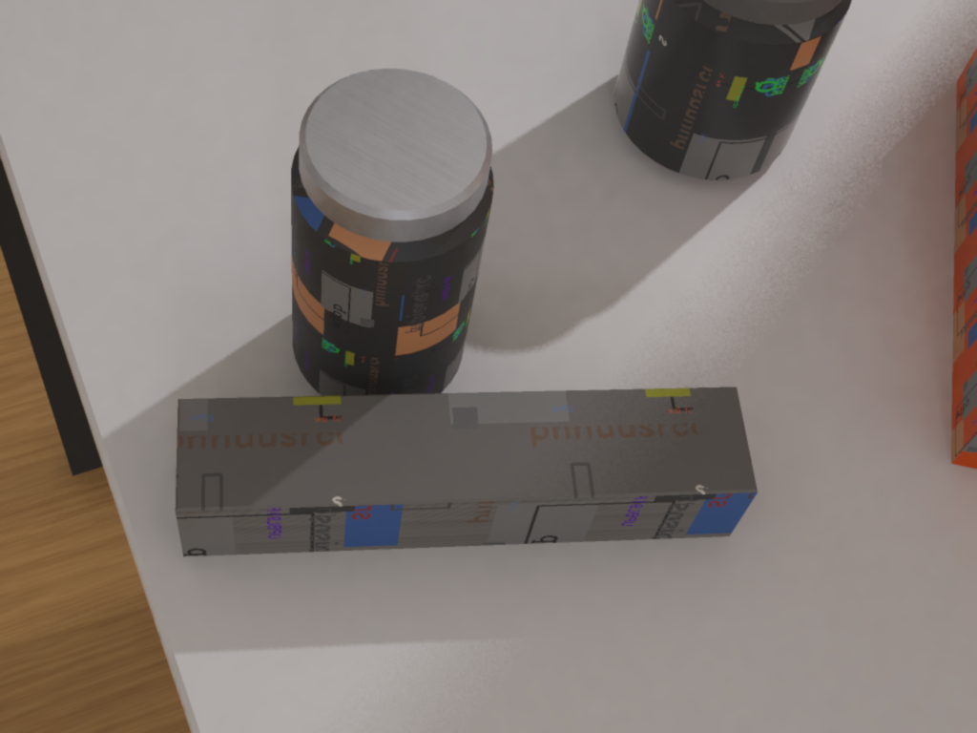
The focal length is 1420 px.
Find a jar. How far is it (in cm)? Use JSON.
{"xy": [387, 232], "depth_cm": 42.3}
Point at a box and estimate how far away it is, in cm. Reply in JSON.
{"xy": [459, 470], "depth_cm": 47.1}
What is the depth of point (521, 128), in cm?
59.9
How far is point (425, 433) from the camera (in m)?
0.477
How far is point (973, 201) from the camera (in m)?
0.579
